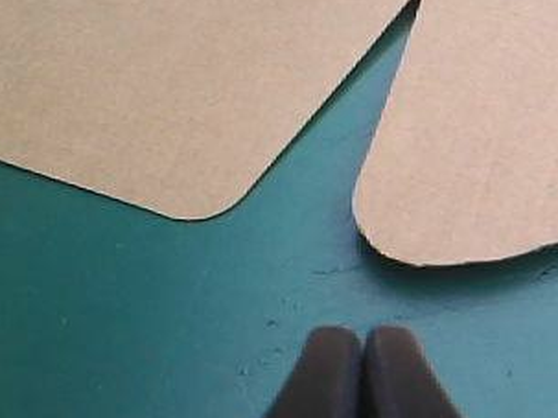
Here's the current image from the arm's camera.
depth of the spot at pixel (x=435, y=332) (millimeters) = 240
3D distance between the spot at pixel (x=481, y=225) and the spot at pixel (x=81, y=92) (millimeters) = 126
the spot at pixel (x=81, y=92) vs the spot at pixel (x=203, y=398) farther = spot at pixel (x=81, y=92)
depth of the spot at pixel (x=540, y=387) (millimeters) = 232
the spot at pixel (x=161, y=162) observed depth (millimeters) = 268
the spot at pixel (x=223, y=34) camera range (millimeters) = 283
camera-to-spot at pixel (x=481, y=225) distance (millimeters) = 247
